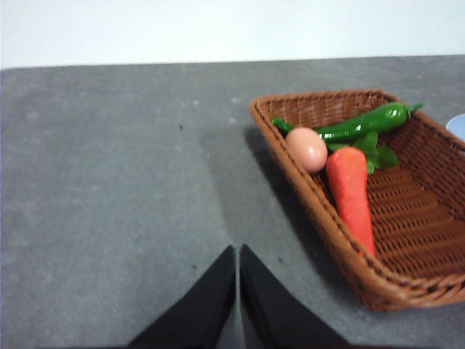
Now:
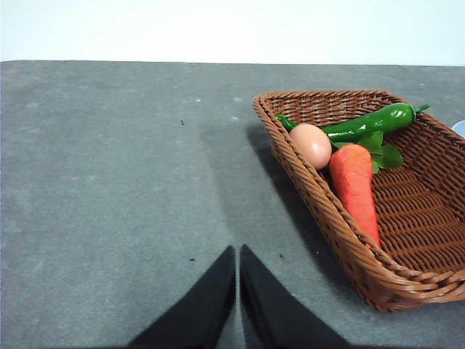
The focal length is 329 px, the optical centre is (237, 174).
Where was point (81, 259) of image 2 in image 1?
[88, 270]
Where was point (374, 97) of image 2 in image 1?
[369, 96]
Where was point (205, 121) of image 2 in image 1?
[203, 125]
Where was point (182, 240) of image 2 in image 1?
[184, 247]
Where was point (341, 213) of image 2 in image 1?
[336, 221]
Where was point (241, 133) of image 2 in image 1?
[239, 135]
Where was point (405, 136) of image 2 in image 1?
[400, 135]
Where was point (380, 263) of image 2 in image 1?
[372, 271]
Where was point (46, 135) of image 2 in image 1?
[48, 145]
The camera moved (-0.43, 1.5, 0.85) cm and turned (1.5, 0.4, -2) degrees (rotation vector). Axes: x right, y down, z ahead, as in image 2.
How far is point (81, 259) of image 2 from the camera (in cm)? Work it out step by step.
In image 1: (88, 270)
Lens distortion: small
Without the rotation = (88, 270) rotated by (-1.5, -0.4, 2) degrees = (81, 274)
Shift in y = 274 - 259 = 15 px
Pixels from centre = 274 - 174 = 100 px
Depth = (focal length × move down - pixels from centre × move ahead) / shift = (329 × 1.5 - 100 × 0.85) / 15 = (493.5 - 85) / 15 = 408.5 / 15 = 27.2 cm
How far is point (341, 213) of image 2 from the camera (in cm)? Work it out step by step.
In image 1: (336, 221)
Lens distortion: small
Without the rotation = (336, 221) rotated by (-1.5, -0.4, 2) degrees = (332, 233)
Shift in y = 233 - 213 = 20 px
Pixels from centre = 233 - 174 = 59 px
Depth = (focal length × move down - pixels from centre × move ahead) / shift = (329 × 1.5 - 59 × 0.85) / 20 = (493.5 - 50.15) / 20 = 443.35 / 20 = 22.2 cm
